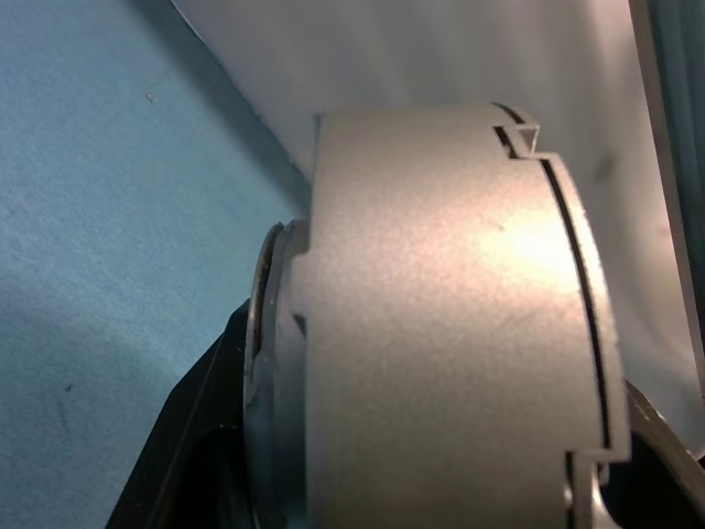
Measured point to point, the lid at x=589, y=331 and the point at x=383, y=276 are 2.9 centimeters apart.
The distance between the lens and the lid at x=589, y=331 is 6.0 centimeters.
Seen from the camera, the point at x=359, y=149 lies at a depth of 7.0 centimeters.
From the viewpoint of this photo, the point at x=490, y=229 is 6.3 centimeters away.
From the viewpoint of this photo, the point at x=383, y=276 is 6.1 centimeters away.
